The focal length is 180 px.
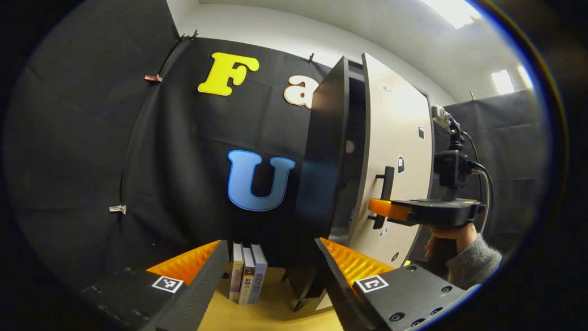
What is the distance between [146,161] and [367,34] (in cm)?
220.3

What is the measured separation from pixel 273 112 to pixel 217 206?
599 millimetres

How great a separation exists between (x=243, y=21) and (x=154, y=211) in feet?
5.133

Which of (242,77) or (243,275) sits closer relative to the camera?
(243,275)

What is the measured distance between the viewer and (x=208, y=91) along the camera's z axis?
769 mm

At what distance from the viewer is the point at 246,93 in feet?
2.787

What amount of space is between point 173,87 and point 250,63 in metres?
0.469

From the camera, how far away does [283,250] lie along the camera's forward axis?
0.843 meters

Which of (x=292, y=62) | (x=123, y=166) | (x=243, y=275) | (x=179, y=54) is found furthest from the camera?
(x=292, y=62)

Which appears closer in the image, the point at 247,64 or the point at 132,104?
the point at 132,104

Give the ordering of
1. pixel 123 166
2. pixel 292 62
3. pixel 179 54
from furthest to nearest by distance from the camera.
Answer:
pixel 292 62, pixel 179 54, pixel 123 166

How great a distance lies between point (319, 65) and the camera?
1.067m

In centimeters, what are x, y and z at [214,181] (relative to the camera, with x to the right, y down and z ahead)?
(-35.6, 8.4, 76.4)

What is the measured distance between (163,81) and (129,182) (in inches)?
23.93

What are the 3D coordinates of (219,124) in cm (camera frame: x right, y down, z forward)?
(-35.0, -21.7, 78.4)

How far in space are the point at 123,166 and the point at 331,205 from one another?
33.22 inches

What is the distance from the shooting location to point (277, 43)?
100.3 centimetres

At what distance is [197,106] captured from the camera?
29.55 inches

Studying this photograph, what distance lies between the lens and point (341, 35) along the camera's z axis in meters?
1.279

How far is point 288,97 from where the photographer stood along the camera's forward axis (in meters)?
0.935

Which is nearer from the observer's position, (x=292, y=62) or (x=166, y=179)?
(x=166, y=179)

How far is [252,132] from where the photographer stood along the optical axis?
841mm

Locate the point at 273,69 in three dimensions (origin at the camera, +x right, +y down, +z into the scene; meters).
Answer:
(-0.103, -0.639, 0.930)
